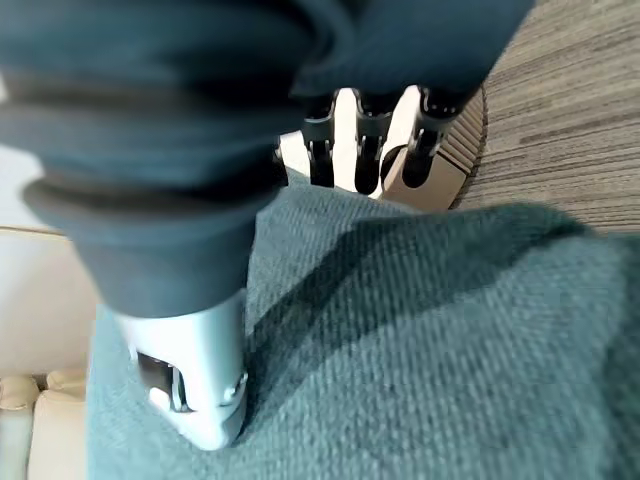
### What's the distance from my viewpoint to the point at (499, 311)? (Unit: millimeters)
Measured from the camera, the point at (499, 311) is 96 millimetres away.

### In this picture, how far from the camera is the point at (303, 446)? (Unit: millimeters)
From the lens, the point at (303, 446) is about 89 millimetres away.

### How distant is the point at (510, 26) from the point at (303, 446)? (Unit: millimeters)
The segment joining the point at (303, 446) and the point at (510, 26) has a length of 114 millimetres.

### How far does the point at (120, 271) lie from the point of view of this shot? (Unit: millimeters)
The point at (120, 271) has a depth from the camera of 60 millimetres.

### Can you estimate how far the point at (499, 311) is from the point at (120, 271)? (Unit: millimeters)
Straight-line distance, the point at (120, 271) to the point at (499, 311): 101 millimetres.

